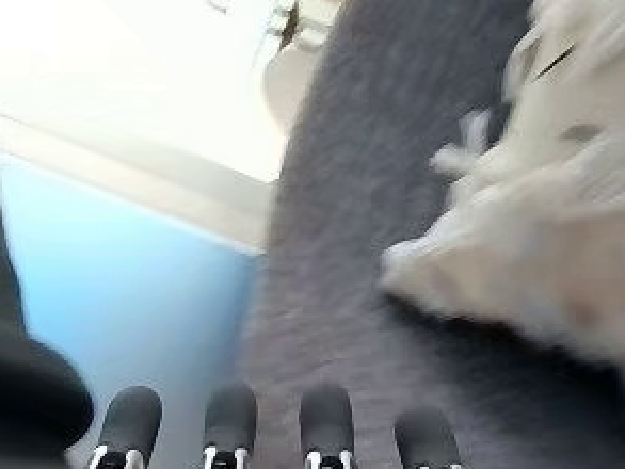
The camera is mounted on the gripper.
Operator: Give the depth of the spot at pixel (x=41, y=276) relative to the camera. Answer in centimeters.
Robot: The depth is 76.0 centimeters.
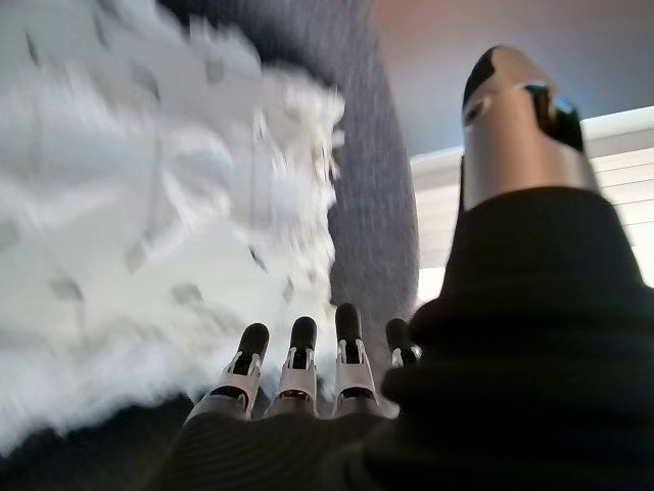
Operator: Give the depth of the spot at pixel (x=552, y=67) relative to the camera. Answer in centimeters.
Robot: The depth is 74.1 centimeters.
